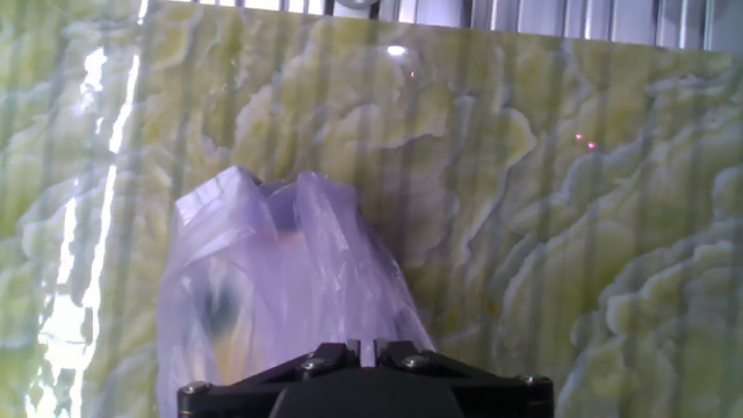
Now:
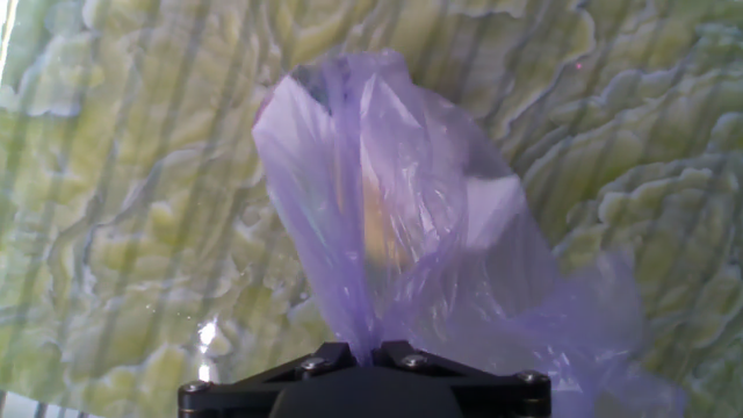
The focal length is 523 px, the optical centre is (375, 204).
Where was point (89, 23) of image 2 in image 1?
[23, 253]
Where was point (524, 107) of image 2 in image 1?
[478, 224]
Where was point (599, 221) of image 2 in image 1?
[612, 333]
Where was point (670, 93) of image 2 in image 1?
[644, 166]
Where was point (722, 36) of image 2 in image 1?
[680, 90]
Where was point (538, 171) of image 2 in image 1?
[517, 291]
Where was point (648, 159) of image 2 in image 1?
[645, 247]
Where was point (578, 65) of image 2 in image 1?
[524, 165]
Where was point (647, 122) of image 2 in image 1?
[628, 206]
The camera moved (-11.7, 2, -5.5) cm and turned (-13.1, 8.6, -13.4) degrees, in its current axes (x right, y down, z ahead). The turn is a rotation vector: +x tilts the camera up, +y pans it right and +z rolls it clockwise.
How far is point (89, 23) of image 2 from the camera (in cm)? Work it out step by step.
Same point in image 1: (23, 253)
Lens distortion: small
Without the rotation = (23, 253) rotated by (13.1, -8.6, 13.4) degrees = (-103, 26)
Parallax in x = -103 - 89 = -192 px
Pixels from centre = -103 - 375 = -478 px
Depth = (focal length * move right - pixels from centre * move ahead) / parallax = (523 * (-11.7) - (-478) * (-5.5)) / (-192) = (-6119.1 - 2629) / (-192) = -8748.1 / (-192) = 45.6 cm
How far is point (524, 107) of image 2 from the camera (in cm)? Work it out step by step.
Same point in image 1: (478, 224)
Lens distortion: small
Without the rotation = (478, 224) rotated by (13.1, -8.6, 13.4) degrees = (406, 119)
Parallax in x = 406 - 524 = -118 px
Pixels from centre = 406 - 375 = 31 px
Depth = (focal length * move right - pixels from centre * move ahead) / parallax = (523 * (-11.7) - 31 * (-5.5)) / (-118) = (-6119.1 - (-170.5)) / (-118) = -5948.6 / (-118) = 50.4 cm
